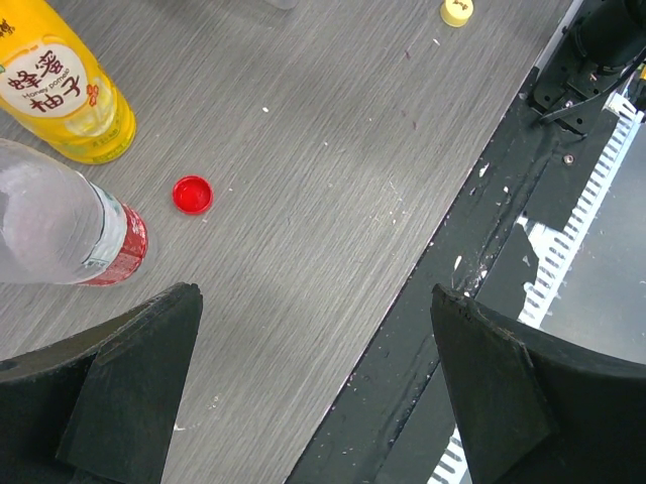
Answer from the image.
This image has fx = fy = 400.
To swap the yellow cap at (449, 14) and the juice bottle at (57, 91), which way should someone at the camera slide the juice bottle at (57, 91), right or left? -> Right.
Suppose the picture is reflected across a vertical line. Would the juice bottle at (57, 91) then sit to the left or right of the red cap at (192, 192)? -> Right.
If the arm must stay on the far side of the red cap at (192, 192) from the yellow cap at (449, 14), which side of the red cap at (192, 192) should it be on, right or left? -> Left.
Looking from the bottom of the picture upward, is the juice bottle at (57, 91) seen later than the red cap at (192, 192)? -> Yes.
